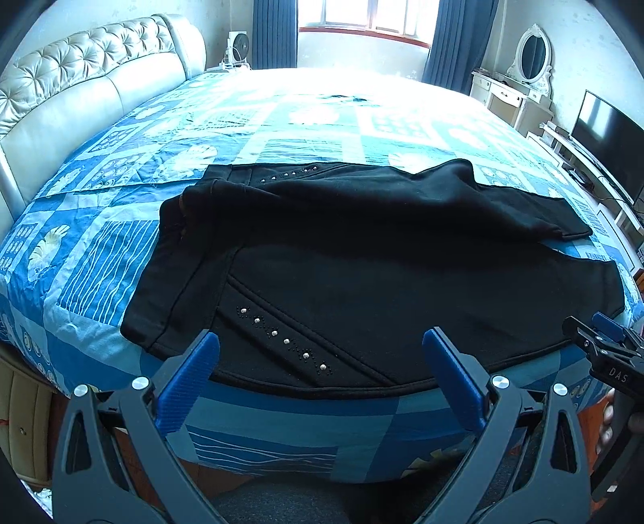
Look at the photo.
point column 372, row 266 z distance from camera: 22.9 centimetres.
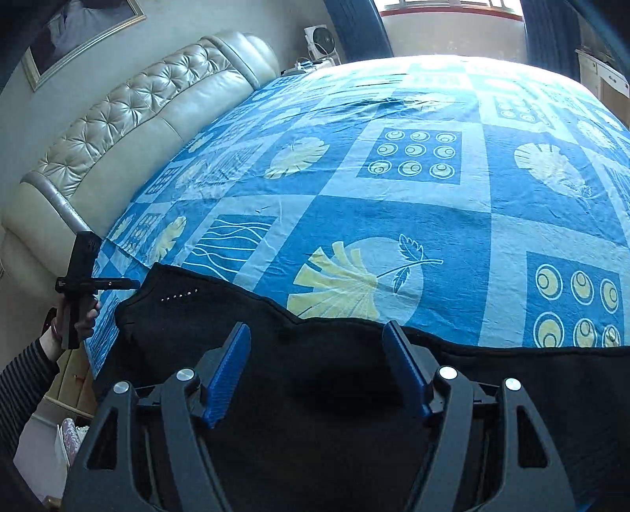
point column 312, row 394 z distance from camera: 16.0 centimetres.
